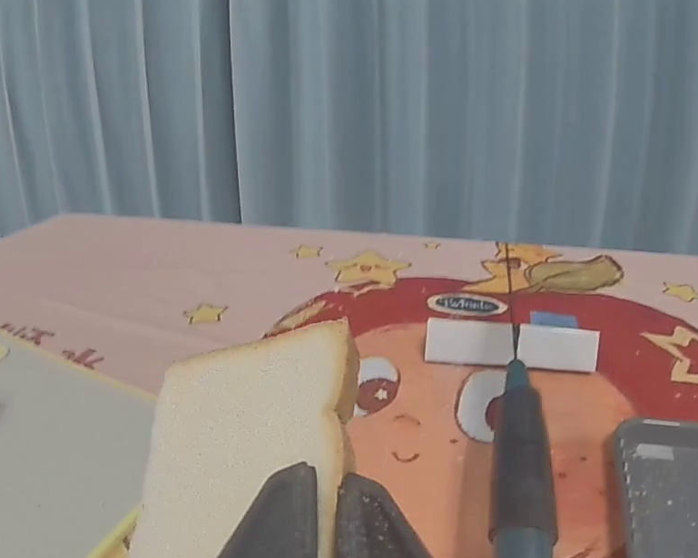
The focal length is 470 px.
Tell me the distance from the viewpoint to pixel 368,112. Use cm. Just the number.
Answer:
102.4
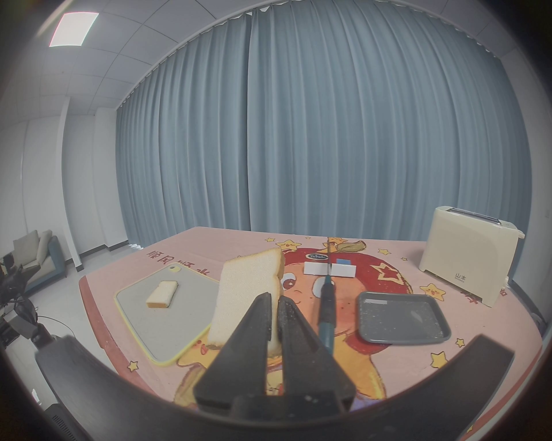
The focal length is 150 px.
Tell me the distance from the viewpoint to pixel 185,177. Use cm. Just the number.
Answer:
135.8
